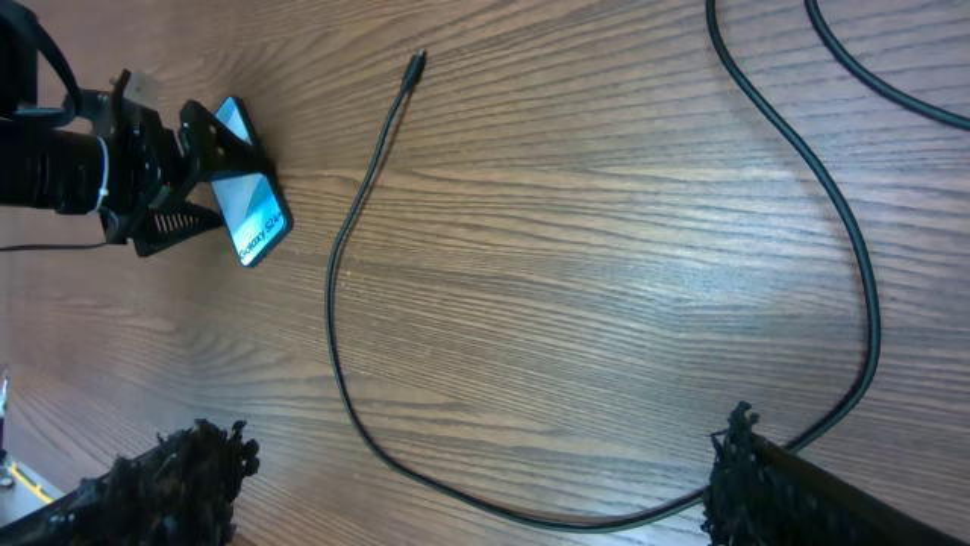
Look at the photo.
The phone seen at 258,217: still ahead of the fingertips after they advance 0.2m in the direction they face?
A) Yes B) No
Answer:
A) Yes
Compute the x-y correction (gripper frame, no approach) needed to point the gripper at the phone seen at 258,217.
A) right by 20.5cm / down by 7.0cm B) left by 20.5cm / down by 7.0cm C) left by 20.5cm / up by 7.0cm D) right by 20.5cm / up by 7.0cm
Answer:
B) left by 20.5cm / down by 7.0cm
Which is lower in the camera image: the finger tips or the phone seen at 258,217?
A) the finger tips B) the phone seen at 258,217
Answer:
A) the finger tips
